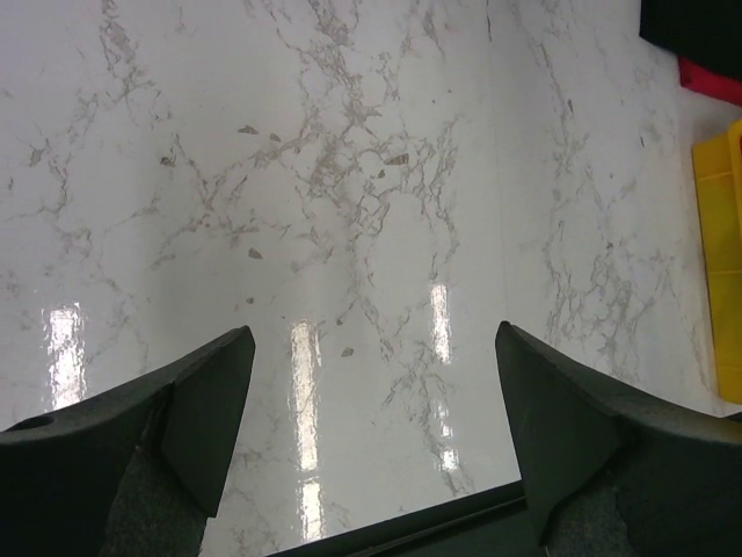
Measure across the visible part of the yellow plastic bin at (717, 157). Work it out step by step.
True size ≈ 31.2 cm
Edges: (717, 136), (717, 375)
Size in the image = 375 − 136 = 239 px
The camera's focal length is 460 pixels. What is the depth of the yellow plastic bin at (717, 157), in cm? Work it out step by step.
Distance = focal length × true size ÷ size in the image = 460 × 31.2 ÷ 239 = 60.1 cm
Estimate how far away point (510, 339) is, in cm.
13.5
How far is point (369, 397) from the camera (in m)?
0.367
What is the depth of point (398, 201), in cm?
38.8
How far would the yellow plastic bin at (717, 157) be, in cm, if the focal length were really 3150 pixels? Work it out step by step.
Distance = focal length × true size ÷ size in the image = 3150 × 31.2 ÷ 239 = 411.2 cm
